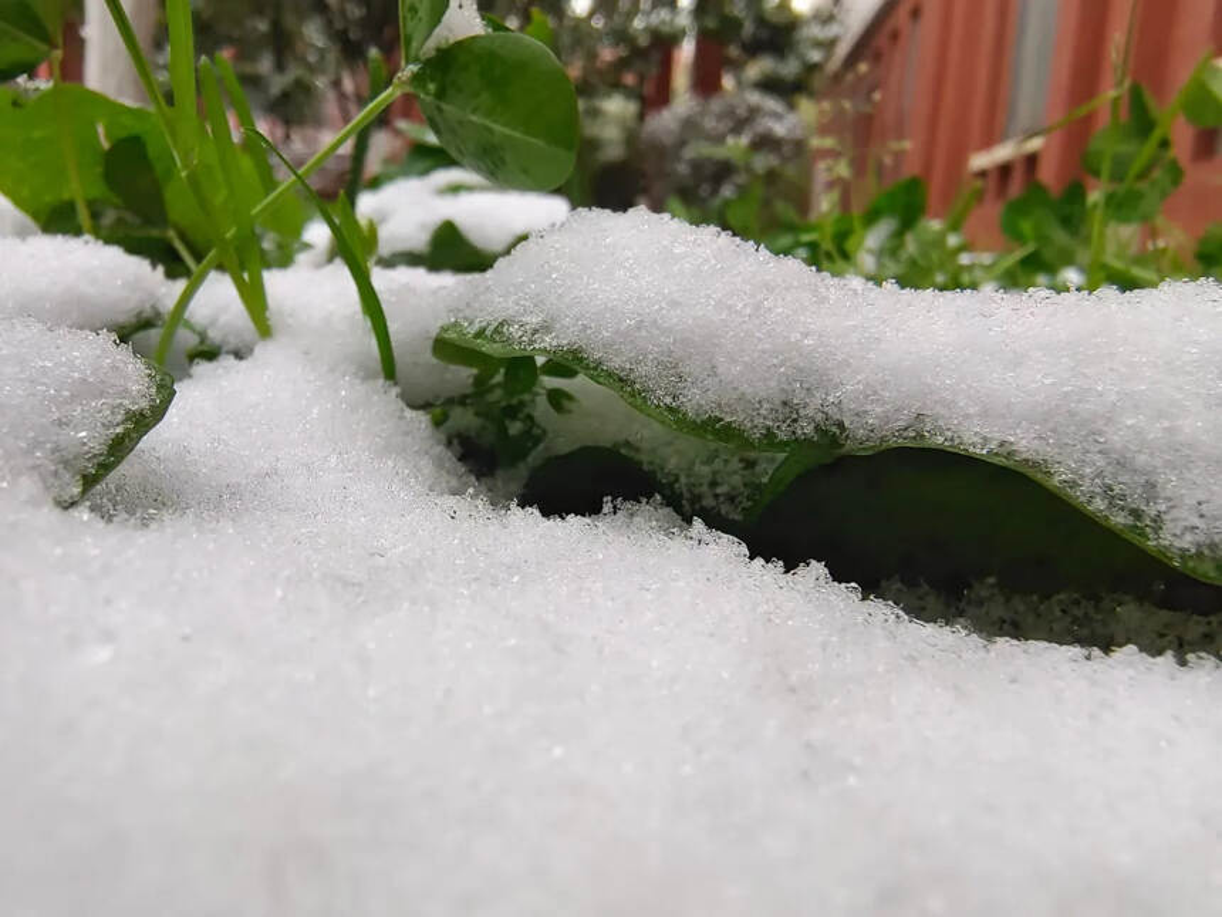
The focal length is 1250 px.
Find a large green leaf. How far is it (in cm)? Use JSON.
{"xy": [502, 108], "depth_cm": 17.7}
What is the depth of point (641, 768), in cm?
10.8
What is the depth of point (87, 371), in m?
0.14
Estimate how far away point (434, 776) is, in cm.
10.6
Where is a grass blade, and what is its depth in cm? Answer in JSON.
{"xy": [236, 194], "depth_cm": 18.4}
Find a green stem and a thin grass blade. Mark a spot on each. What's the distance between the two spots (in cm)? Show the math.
Green stem: at (272, 202), depth ≈ 18.4 cm
Thin grass blade: at (351, 262), depth ≈ 17.2 cm
Gap in the image plane ≈ 1.8 cm
Depth gap = 18.4 − 17.2 = 1.2 cm
Distance = √(gap in the image plane² + depth gap²) = √(1.8² + 1.2²) = 2.2 cm
